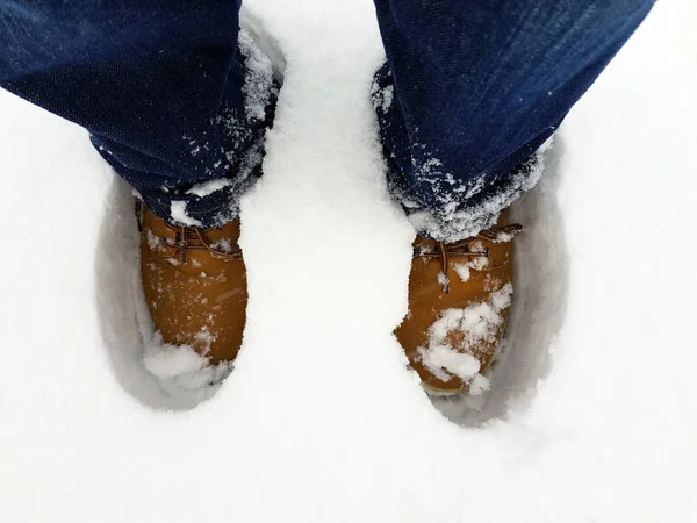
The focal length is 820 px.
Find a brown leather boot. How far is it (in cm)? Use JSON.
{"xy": [458, 307], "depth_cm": 82.6}
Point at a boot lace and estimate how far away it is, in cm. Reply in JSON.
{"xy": [468, 246], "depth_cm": 80.2}
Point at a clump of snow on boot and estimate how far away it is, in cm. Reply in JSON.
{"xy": [469, 339], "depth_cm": 83.0}
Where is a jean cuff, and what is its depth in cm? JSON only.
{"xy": [471, 206], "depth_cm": 68.9}
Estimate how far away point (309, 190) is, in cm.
75.4
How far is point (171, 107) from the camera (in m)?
0.596
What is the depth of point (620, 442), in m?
0.768
